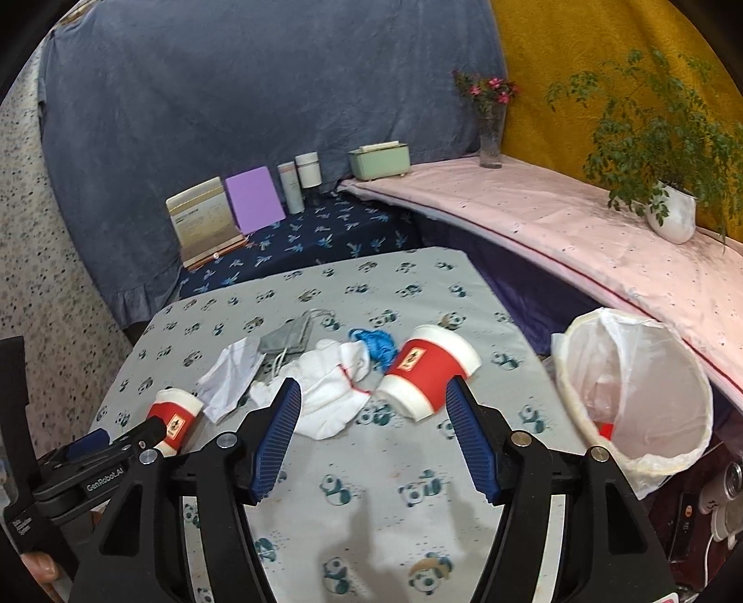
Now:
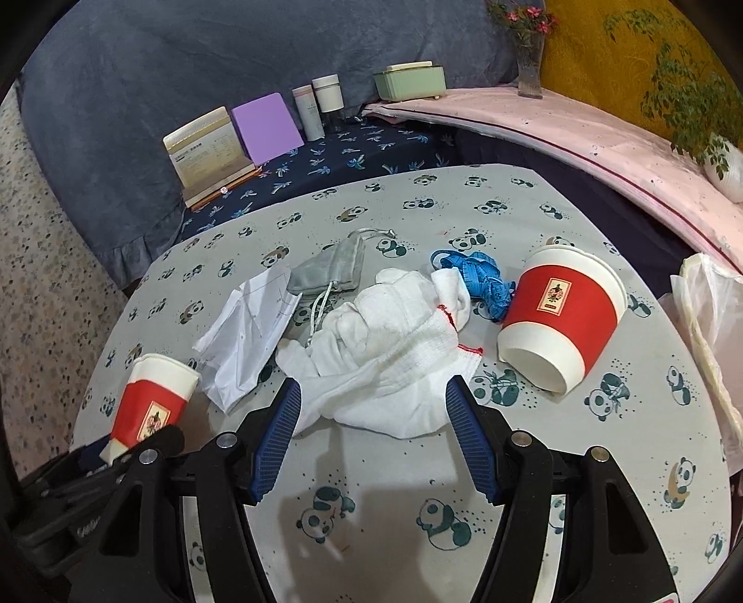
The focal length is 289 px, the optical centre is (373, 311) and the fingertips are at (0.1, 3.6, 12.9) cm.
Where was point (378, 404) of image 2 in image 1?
[303, 419]
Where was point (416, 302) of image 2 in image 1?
[333, 361]
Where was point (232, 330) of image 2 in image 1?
[223, 372]
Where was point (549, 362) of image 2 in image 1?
[400, 400]
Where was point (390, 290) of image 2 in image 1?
[318, 354]
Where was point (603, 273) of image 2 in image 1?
[456, 342]
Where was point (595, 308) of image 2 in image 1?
[442, 366]
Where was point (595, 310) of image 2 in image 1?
[442, 367]
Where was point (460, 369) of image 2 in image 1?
[353, 402]
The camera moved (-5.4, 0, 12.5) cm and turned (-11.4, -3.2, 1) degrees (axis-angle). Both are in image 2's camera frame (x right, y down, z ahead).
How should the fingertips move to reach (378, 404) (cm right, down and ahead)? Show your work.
Match in image 1: (303, 419)
Lens distortion: too large to triangulate
Depth by eye: about 15.3 cm
Right of the camera: about 0.3 cm
Down from the camera: about 5.1 cm
From the fingertips = (right, down, depth) - fingertips = (0.3, 5.1, 15.3) - (0.1, 3.6, 12.9) = (0.2, 1.5, 2.4) cm
Would the fingertips close on that exact spot? no
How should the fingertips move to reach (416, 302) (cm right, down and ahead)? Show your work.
Match in image 1: (333, 361)
Lens distortion: small
Corrected for the turn = (333, 361) rotated by (11.4, 3.2, -1) degrees = (350, 303)
Disparity in x = 350 - 416 = -66 px
Pixels from centre = 350 - 373 = -23 px
Depth = (focal length * move right - pixels from centre * move ahead) / disparity = (289 * (-5.4) - (-23) * 12.5) / (-66) = (-1560.6 - (-287.5)) / (-66) = -1273.1 / (-66) = 19.3 cm
Right of the camera = (x - centre x) * depth / focal length = (416 - 373) * 19.3 / 289 = 2.9 cm
Down from the camera = (y - centre y) * depth / focal length = (302 - 311) * 19.3 / 289 = -0.6 cm
From the fingertips = (right, down, depth) - fingertips = (2.9, -0.6, 19.3) - (0.1, 3.6, 12.9) = (2.8, -4.2, 6.4) cm
Would the fingertips close on that exact spot? no
